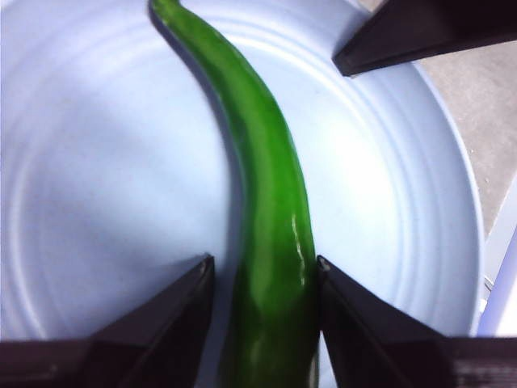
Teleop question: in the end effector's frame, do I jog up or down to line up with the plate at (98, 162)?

up

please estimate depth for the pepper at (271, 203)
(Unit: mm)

approximately 128 millimeters

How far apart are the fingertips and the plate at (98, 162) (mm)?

approximately 71 millimeters

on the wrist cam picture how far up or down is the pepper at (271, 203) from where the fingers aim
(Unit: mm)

up: 24 millimeters

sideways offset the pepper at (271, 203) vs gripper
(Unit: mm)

right: 2 millimeters

